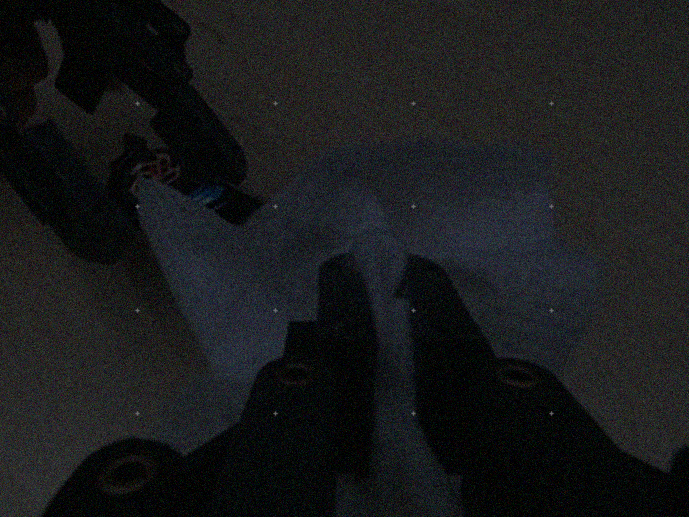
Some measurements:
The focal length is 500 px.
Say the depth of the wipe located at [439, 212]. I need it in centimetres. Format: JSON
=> {"answer_cm": 14.2}
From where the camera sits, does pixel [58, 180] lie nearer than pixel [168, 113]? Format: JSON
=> {"answer": true}
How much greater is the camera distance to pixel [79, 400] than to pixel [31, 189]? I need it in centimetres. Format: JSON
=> {"answer_cm": 2.9}
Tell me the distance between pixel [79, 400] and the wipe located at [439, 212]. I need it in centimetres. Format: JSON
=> {"answer_cm": 13.7}
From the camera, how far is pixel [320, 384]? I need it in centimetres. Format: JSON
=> {"answer_cm": 6.6}
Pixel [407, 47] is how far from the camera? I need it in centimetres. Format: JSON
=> {"answer_cm": 33.6}
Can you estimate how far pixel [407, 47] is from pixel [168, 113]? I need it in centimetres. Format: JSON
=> {"answer_cm": 20.7}
